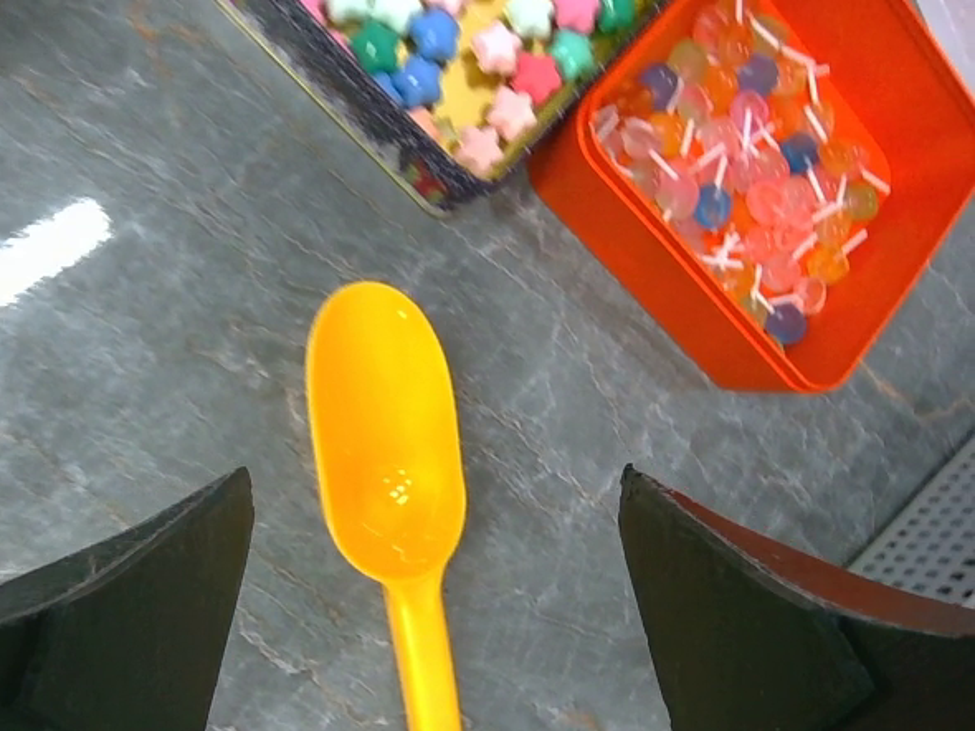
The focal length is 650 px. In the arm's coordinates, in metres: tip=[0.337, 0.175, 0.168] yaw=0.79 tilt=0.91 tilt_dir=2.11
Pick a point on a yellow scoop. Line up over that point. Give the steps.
Yellow scoop: at (377, 376)
Going straight down, the gripper lands at: (346, 450)
Gap right in the image ≈ 0.011 m
Gap up in the image ≈ 0.030 m
Image right, in the arm's axes = (cos(yaw), sin(yaw)) = (cos(0.79), sin(0.79)) = (0.704, 0.710)
Image up, in the arm's axes = (-sin(yaw), cos(yaw)) = (-0.710, 0.704)
Move = gap right × image right + gap up × image up = 0.011 × (0.704, 0.710) + 0.030 × (-0.710, 0.704) = (-0.014, 0.029) m
Goal = tip + move = (0.337, 0.175) + (-0.014, 0.029) = (0.323, 0.204) m
Distance to move = √((-0.014)² + 0.029²) = 0.032 m
Lined up before the move (within 0.02 m)? 0.032 ≥ 0.02, so no
